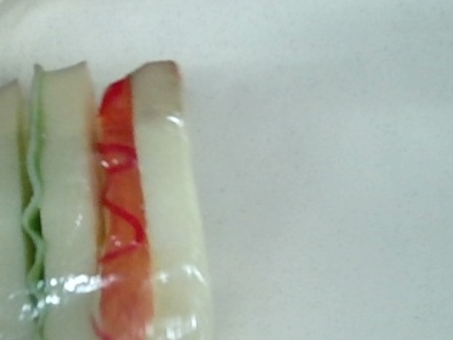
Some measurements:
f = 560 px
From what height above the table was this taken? 7.6 in.
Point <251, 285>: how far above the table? 0.0 in.
